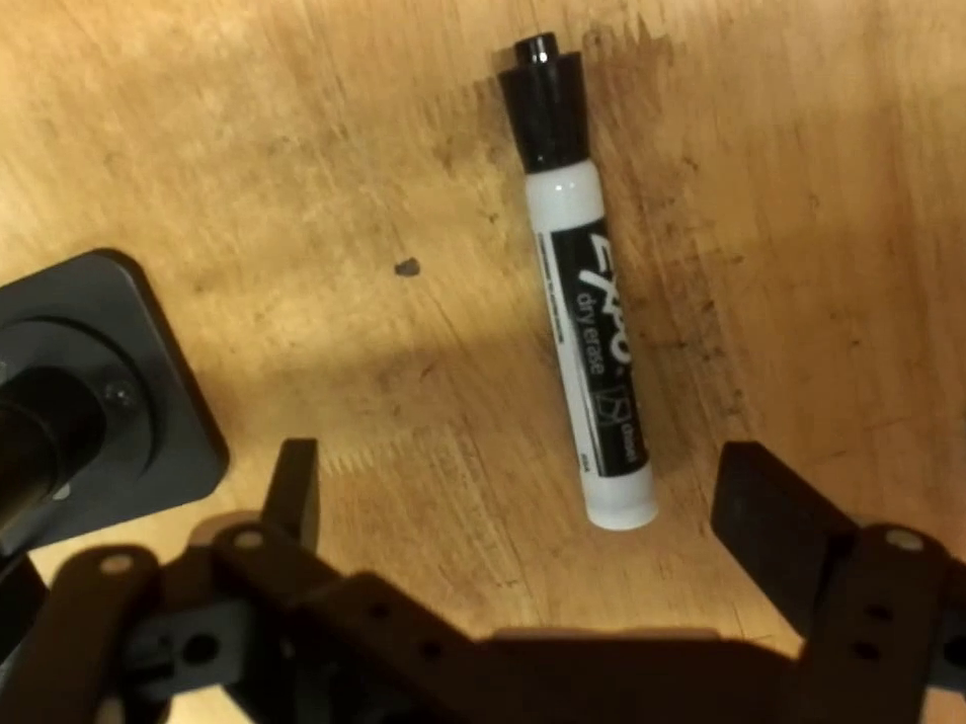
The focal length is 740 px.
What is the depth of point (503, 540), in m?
0.216
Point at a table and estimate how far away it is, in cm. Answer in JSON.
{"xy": [256, 148], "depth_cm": 18.8}
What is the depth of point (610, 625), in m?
0.221
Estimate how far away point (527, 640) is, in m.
0.099
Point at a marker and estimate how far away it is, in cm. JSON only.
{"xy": [587, 318], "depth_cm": 17.3}
